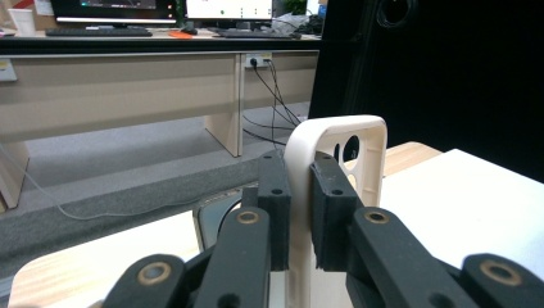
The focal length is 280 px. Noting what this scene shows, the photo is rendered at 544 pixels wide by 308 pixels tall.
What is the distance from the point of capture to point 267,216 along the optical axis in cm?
7.2

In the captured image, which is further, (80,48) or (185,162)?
(185,162)

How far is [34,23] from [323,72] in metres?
1.33

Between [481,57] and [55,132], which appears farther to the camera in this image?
[55,132]

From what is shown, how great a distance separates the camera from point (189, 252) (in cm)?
35.8

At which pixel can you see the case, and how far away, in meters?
(332, 126), 0.111 meters

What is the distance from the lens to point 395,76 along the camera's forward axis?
1.31 m

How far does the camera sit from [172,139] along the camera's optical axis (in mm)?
2079

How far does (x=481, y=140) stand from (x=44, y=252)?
179.3 cm

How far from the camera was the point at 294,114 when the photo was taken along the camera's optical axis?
1901mm

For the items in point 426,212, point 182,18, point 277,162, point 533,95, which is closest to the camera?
point 277,162

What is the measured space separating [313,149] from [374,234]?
39mm

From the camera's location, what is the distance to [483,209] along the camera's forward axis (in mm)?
438

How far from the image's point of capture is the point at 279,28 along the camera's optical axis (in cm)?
187.5

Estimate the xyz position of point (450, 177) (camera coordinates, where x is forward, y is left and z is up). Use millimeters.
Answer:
(518, -336, -44)

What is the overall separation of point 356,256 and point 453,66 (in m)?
1.30

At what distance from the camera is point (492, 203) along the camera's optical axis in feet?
1.49

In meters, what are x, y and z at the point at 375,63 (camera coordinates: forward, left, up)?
(1.386, -0.517, 0.454)
